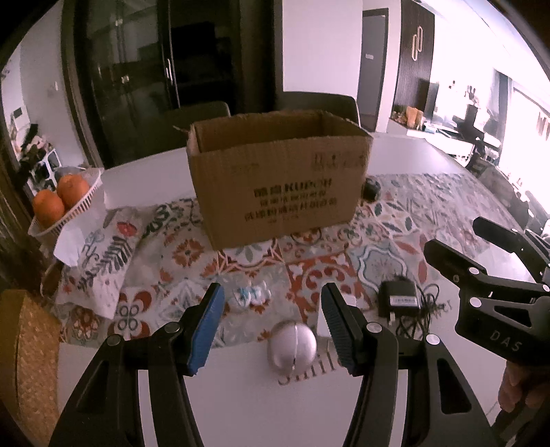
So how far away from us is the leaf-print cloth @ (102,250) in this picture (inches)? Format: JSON {"estimate_in": 9}
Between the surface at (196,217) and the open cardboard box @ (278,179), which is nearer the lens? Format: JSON {"estimate": "open cardboard box @ (278,179)"}
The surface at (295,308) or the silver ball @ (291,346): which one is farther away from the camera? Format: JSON {"estimate": "surface at (295,308)"}
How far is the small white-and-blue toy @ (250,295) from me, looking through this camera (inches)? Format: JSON {"estimate_in": 9}
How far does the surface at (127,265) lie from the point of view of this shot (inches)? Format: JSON {"estimate_in": 10}
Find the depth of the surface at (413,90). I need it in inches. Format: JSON {"estimate_in": 74}
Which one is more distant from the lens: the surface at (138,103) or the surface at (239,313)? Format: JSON {"estimate": "surface at (138,103)"}
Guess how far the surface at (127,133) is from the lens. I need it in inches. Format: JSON {"estimate_in": 48}
